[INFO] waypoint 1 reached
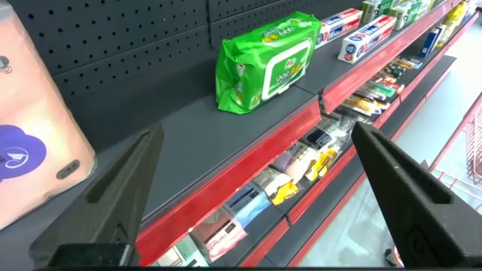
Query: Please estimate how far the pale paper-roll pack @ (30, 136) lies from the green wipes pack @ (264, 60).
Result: ~0.28 m.
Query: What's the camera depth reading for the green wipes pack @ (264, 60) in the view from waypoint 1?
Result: ~0.35 m.
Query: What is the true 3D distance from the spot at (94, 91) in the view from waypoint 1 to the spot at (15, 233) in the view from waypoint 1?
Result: ~0.29 m.
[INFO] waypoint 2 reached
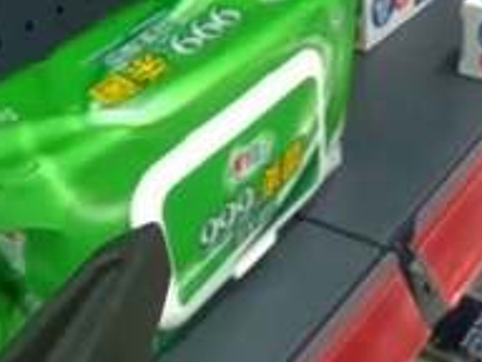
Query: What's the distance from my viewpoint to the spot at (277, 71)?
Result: ~0.33 m.
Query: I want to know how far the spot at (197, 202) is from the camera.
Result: ~0.31 m.
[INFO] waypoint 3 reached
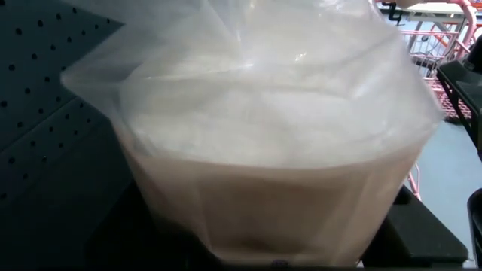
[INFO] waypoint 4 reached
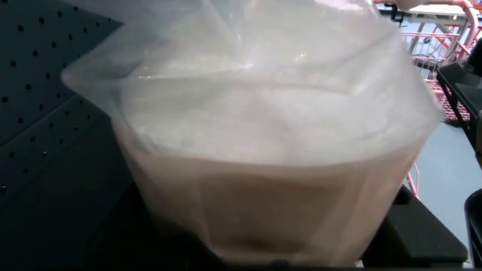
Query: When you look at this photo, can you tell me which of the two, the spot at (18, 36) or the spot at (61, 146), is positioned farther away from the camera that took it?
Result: The spot at (61, 146).
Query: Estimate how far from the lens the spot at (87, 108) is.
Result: ~0.36 m.
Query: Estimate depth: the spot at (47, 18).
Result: ~0.30 m.
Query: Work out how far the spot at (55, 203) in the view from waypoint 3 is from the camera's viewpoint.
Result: ~0.28 m.
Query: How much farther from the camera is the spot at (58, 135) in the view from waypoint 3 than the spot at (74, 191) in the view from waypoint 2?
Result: 0.04 m.
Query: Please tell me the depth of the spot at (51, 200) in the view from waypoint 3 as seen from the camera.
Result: ~0.28 m.
